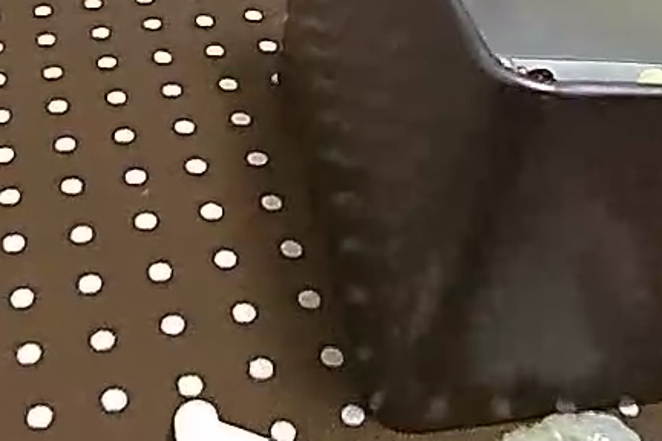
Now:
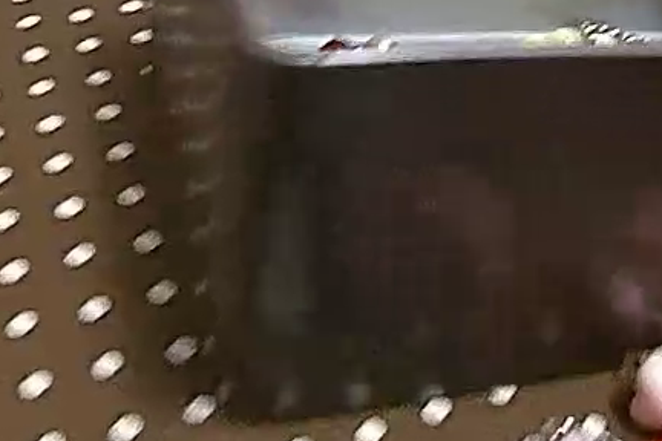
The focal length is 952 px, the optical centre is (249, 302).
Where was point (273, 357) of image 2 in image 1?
[432, 367]
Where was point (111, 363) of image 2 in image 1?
[264, 367]
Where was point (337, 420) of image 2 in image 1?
[485, 430]
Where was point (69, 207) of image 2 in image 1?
[208, 212]
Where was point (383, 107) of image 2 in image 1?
[594, 136]
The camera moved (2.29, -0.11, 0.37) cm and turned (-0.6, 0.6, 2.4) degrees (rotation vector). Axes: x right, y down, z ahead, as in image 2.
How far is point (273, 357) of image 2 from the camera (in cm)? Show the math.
Same point in image 1: (432, 367)
Lens distortion: small
With the camera's turn undone = (432, 367) rotated by (0.6, -0.6, -2.4) degrees = (424, 349)
Parallax in x = 424 − 273 = 151 px
Pixels from centre = 424 − 249 = 175 px
Depth = (focal length × move right − pixels from centre × move ahead) ÷ parallax = (952 × 2.29 − 175 × 0.37) ÷ 151 = (2180.08 − 64.75) ÷ 151 = 2115.33 ÷ 151 = 14.0 cm
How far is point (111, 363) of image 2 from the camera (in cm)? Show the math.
Same point in image 1: (264, 367)
Lens distortion: small
With the camera's turn undone = (264, 367) rotated by (0.6, -0.6, -2.4) degrees = (257, 357)
Parallax in x = 257 − 111 = 146 px
Pixels from centre = 257 − 249 = 8 px
Depth = (focal length × move right − pixels from centre × move ahead) ÷ parallax = (952 × 2.29 − 8 × 0.37) ÷ 146 = (2180.08 − 2.96) ÷ 146 = 2177.12 ÷ 146 = 14.9 cm
